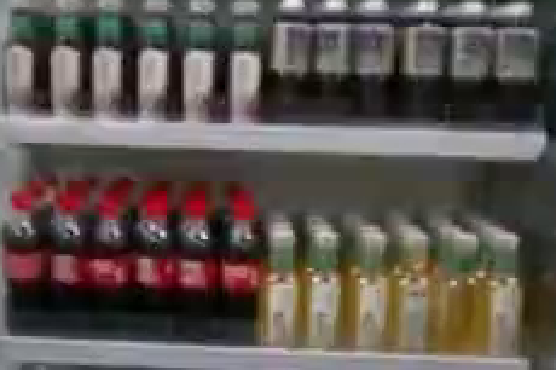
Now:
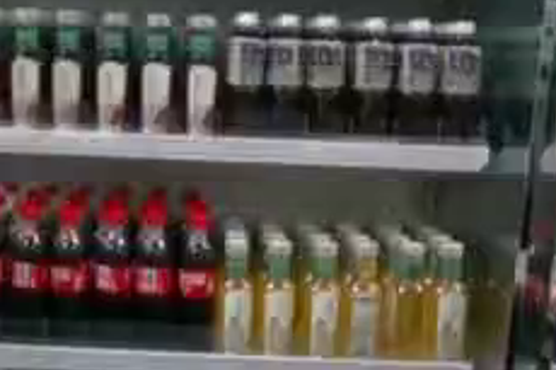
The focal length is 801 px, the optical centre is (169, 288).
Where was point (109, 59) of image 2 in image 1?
[150, 47]
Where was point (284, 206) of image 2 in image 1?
[331, 197]
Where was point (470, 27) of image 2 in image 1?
[527, 8]
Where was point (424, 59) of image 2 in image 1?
[477, 42]
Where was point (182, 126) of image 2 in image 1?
[225, 115]
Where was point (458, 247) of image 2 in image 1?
[512, 239]
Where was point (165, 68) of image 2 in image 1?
[208, 56]
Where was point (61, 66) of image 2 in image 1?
[101, 55]
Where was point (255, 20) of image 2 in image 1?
[301, 5]
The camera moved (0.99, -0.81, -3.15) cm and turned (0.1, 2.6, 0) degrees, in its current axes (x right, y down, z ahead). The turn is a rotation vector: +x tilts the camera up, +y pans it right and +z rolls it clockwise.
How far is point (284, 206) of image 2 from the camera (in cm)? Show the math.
Match in image 1: (331, 197)
Lens distortion: small
With the camera's turn undone = (331, 197) rotated by (-0.1, -2.6, 0) degrees = (293, 199)
Shift in x = 293 − 284 = 9 px, too small to triangulate
Estimated depth ≈ 164.2 cm
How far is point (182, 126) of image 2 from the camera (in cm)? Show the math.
Match in image 1: (225, 115)
Lens distortion: small
With the camera's turn undone = (225, 115) rotated by (-0.1, -2.6, 0) degrees = (189, 117)
Shift in y = 117 − 126 = -9 px, too small to triangulate
Estimated depth ≈ 134.0 cm
